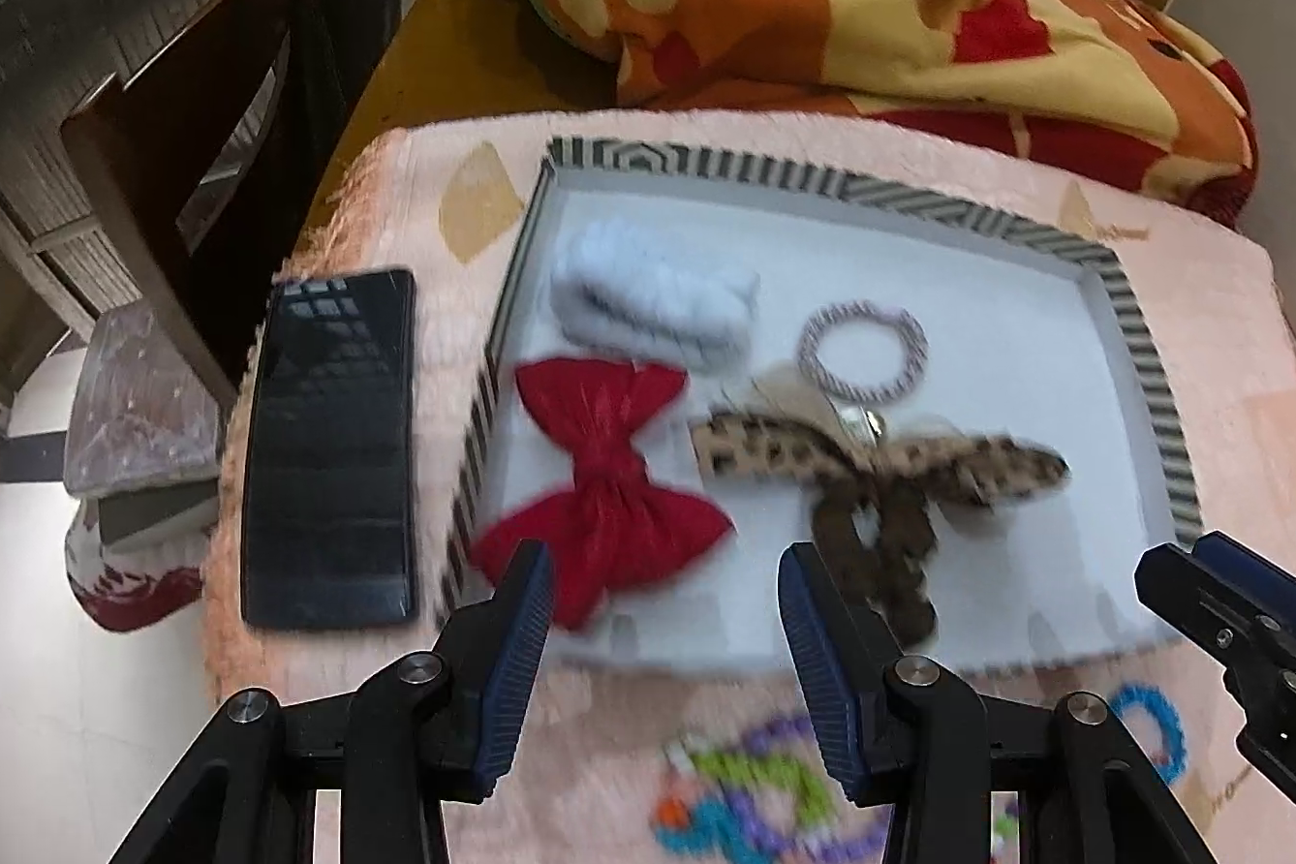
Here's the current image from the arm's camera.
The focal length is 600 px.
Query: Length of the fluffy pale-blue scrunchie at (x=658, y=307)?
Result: 0.081 m
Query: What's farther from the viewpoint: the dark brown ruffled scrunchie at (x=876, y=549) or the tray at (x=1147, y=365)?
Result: The tray
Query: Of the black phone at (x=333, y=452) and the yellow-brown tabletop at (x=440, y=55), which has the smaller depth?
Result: The black phone
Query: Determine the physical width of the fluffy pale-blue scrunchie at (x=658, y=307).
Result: 0.052 m
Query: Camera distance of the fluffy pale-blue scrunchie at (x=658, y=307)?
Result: 0.223 m
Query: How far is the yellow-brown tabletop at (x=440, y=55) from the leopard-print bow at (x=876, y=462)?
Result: 0.401 m
